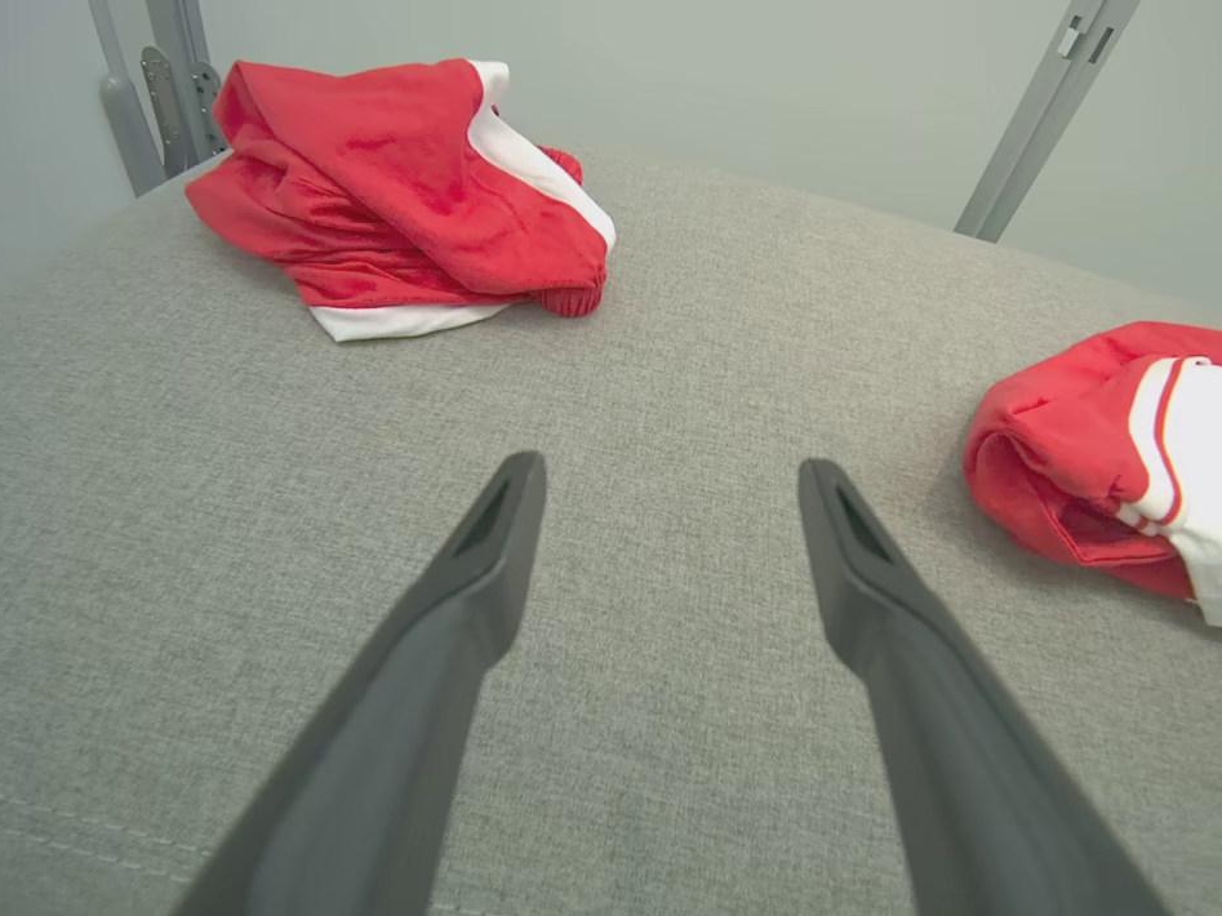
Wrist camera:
Query: right or left: where does the grey woven cushion seen at <149, 485> have to go to get to the garment seen at <1181, 456>? Format: JSON
Result: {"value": "right"}
Query: Can you confirm whether the fabric seen at <423, 221> is narrower than 50 millimeters? Format: JSON
Result: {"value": false}
Query: In the wrist camera image, does the fabric seen at <423, 221> need to be moved right or left to be at the garment seen at <1181, 456>? Format: JSON
Result: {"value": "right"}
Query: The grey woven cushion seen at <149, 485> won't move. To reach it, does the fabric seen at <423, 221> go up or down in the image? Format: JSON
Result: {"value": "down"}
